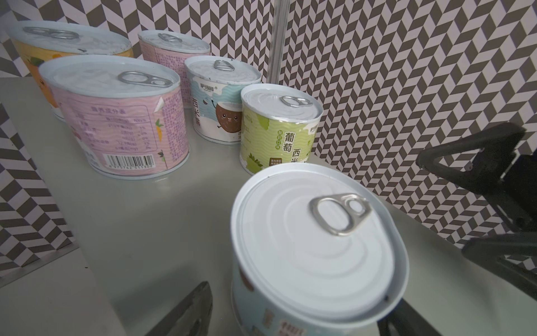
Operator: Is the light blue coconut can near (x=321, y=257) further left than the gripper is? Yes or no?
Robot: No
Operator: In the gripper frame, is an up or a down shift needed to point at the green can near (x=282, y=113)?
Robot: Up
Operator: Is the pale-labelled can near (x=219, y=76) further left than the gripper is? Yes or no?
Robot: Yes
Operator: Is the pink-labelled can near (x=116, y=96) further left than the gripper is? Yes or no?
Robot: Yes
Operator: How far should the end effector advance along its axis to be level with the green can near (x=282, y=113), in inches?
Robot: 4.1 in
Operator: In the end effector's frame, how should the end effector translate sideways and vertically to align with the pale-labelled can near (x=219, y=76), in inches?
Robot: Left by 2.6 in / up by 3.7 in
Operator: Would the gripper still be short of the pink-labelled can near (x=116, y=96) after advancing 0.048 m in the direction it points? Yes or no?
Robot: Yes
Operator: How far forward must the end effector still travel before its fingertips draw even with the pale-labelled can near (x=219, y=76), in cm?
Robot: 14.8 cm
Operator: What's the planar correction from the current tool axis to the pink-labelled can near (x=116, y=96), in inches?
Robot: Left by 4.1 in / up by 3.2 in
